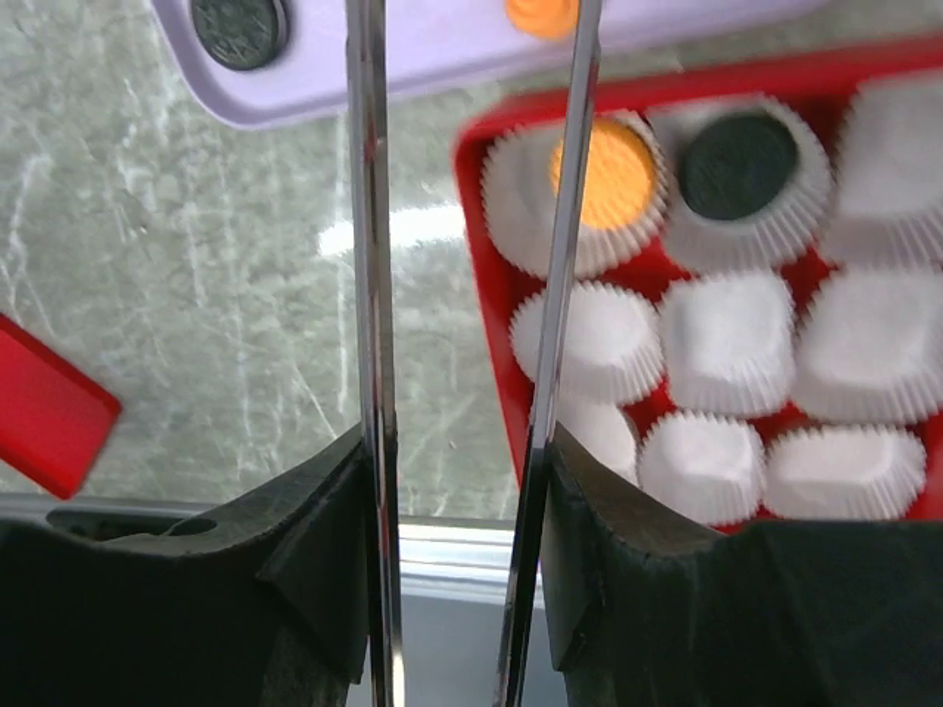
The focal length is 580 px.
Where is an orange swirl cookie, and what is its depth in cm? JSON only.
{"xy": [621, 165], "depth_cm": 24.5}
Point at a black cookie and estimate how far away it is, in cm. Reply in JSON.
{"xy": [741, 161], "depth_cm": 23.8}
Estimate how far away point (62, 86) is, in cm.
32.8
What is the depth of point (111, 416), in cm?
48.4
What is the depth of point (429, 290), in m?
0.336
